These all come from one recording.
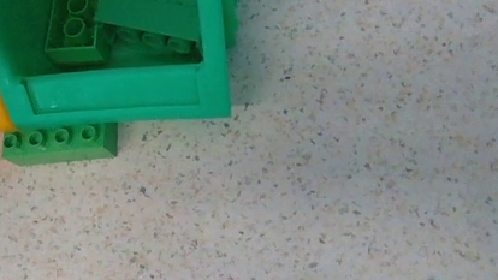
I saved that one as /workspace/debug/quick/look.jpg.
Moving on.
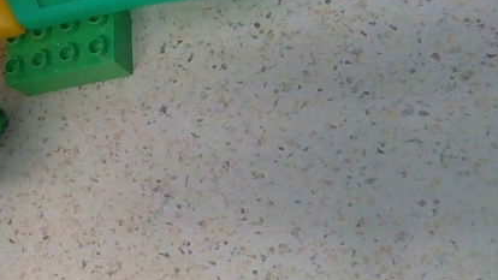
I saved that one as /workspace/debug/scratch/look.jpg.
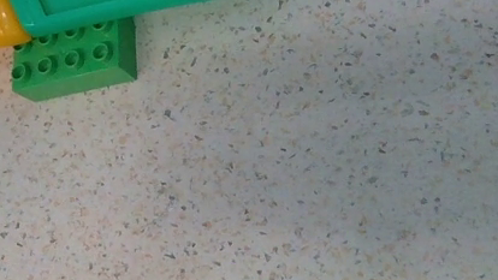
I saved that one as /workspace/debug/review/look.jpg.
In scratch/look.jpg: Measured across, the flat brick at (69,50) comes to 0.03 m.
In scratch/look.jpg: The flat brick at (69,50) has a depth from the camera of 0.23 m.
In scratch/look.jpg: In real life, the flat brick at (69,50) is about 0.07 m long.
